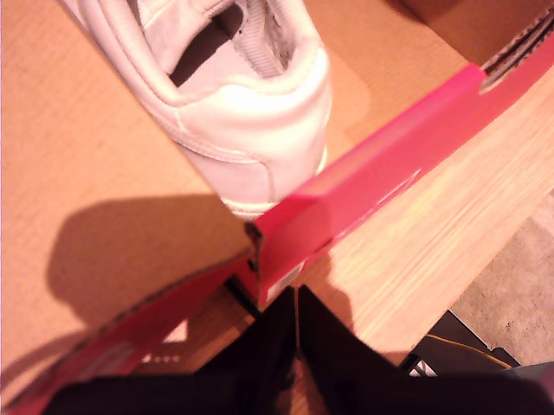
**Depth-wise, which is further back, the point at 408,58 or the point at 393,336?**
The point at 408,58

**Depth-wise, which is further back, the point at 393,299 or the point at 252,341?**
The point at 393,299

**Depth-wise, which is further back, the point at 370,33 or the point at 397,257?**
The point at 370,33

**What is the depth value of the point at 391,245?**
20.6 centimetres

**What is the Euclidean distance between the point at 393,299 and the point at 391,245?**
2.8 centimetres

